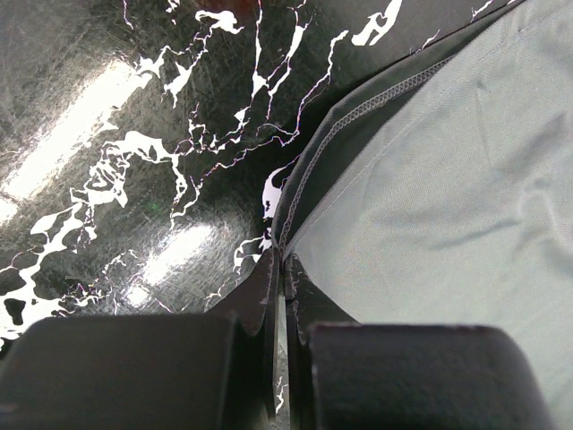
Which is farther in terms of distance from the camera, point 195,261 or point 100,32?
point 195,261

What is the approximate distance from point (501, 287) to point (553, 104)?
5.61 inches

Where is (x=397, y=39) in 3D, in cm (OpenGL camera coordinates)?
(6.6, 10.7, -20.7)

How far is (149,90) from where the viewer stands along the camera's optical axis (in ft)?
0.591

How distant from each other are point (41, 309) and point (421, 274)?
0.246m

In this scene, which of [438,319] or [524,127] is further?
[438,319]

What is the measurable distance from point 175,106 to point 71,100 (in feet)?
0.163

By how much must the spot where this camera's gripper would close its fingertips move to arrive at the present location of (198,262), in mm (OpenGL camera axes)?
(-53, -8, -65)

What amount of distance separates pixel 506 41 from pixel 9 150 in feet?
0.966

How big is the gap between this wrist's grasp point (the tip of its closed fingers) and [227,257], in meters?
0.078

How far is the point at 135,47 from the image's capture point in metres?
0.173

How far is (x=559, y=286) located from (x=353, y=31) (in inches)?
10.84

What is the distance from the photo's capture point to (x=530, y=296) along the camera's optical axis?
291mm

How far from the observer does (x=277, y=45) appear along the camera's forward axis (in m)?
0.190

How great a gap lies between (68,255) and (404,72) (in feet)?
0.732

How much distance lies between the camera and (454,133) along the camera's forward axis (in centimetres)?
23.4

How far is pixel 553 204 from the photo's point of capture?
271 mm

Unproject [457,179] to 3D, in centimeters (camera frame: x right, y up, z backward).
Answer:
(11.9, 2.7, -24.5)

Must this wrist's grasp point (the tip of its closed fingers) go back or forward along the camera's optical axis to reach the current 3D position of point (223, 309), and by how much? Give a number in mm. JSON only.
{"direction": "back", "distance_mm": 59}

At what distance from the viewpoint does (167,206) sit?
0.655 feet

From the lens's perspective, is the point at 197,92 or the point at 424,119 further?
the point at 424,119

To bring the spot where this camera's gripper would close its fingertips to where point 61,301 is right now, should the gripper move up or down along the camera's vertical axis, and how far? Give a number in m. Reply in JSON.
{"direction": "down", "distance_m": 0.029}

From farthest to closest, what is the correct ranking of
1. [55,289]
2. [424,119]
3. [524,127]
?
1. [524,127]
2. [424,119]
3. [55,289]

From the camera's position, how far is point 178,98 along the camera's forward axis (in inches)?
7.27

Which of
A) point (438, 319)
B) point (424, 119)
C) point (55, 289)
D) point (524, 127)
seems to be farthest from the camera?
point (438, 319)

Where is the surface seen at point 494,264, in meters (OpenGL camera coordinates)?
(0.163, -0.037, -0.273)

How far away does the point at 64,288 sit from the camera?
0.197m
